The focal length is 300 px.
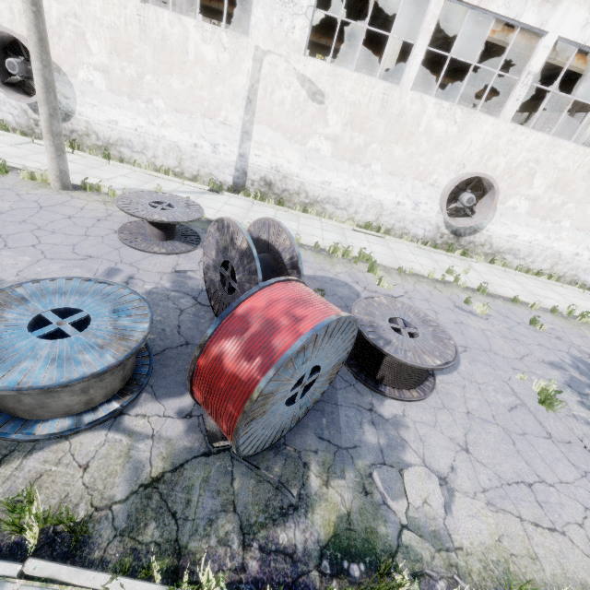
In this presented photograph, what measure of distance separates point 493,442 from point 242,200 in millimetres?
11324

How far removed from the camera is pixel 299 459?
3875mm

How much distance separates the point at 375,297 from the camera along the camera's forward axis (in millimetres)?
6387

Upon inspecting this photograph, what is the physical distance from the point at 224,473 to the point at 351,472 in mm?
1679

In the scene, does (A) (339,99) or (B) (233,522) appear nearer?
(B) (233,522)

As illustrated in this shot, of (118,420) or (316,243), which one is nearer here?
(118,420)

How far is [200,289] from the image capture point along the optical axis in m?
6.51

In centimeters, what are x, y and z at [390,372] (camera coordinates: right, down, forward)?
(171, 139, 527)

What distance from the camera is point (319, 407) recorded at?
4.70 m

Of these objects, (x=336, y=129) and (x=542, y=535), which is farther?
(x=336, y=129)

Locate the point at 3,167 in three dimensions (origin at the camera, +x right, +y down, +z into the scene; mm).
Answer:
(-8430, -3689, 8523)

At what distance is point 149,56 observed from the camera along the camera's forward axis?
1074 cm

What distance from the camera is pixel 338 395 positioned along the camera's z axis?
5.01 metres

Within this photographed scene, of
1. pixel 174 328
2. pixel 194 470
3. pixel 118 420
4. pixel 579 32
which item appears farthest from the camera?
pixel 579 32

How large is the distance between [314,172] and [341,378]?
32.3 ft

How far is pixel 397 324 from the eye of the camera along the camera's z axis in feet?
19.9

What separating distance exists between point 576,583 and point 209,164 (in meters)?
14.6

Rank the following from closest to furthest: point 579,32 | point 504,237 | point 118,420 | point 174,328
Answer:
point 118,420
point 174,328
point 579,32
point 504,237

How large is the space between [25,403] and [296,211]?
11.1 m

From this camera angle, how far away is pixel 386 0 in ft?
38.6

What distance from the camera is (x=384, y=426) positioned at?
186 inches

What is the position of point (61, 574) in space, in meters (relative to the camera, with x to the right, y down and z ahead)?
(-1.95, 2.33, 2.46)

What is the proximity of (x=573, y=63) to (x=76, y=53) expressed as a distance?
65.4 ft
